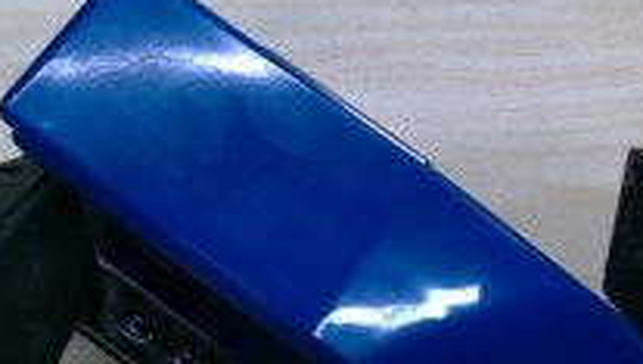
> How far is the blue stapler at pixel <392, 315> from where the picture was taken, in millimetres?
66 millimetres
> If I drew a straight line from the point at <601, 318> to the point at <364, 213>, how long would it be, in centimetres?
2.8 centimetres
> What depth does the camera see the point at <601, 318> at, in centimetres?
7.2 centimetres
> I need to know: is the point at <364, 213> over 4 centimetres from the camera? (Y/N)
Y
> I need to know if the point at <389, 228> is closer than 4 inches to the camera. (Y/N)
Y
